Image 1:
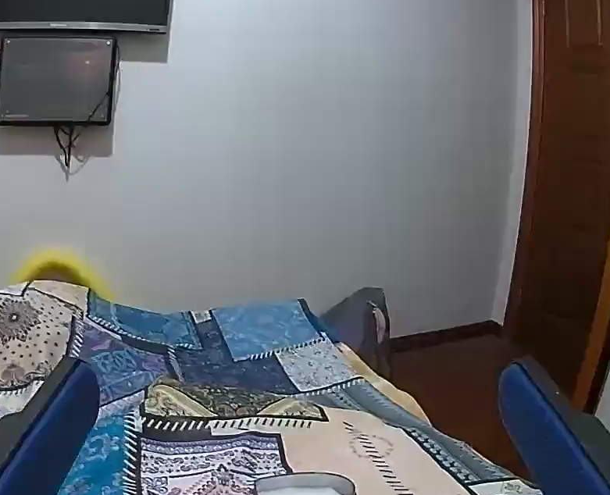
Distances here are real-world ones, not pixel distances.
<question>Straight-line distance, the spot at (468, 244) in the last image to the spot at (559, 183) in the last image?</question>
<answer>Measured point to point, the spot at (468, 244) in the last image and the spot at (559, 183) in the last image are 53 cm apart.</answer>
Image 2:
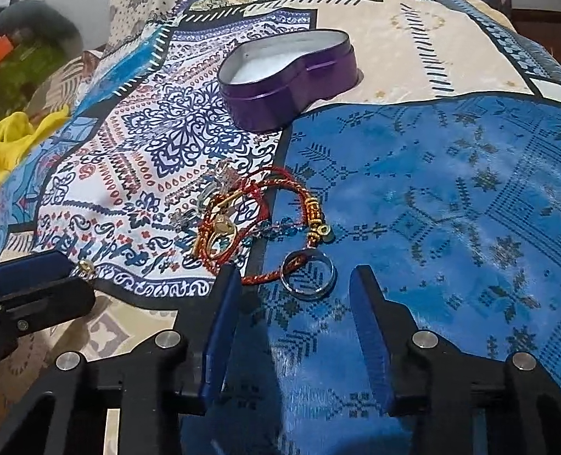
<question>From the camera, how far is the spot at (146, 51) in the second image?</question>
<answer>The spot at (146, 51) in the second image has a depth from the camera of 33 cm.</answer>
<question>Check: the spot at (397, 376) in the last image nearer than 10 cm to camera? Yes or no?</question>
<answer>yes</answer>
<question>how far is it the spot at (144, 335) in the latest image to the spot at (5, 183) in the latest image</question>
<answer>The straight-line distance between the spot at (144, 335) in the latest image and the spot at (5, 183) in the latest image is 22 cm.</answer>
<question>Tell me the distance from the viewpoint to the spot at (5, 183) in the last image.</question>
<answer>The spot at (5, 183) in the last image sits 23 cm from the camera.</answer>
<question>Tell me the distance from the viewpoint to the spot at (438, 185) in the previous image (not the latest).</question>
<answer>The spot at (438, 185) in the previous image (not the latest) sits 206 cm from the camera.</answer>
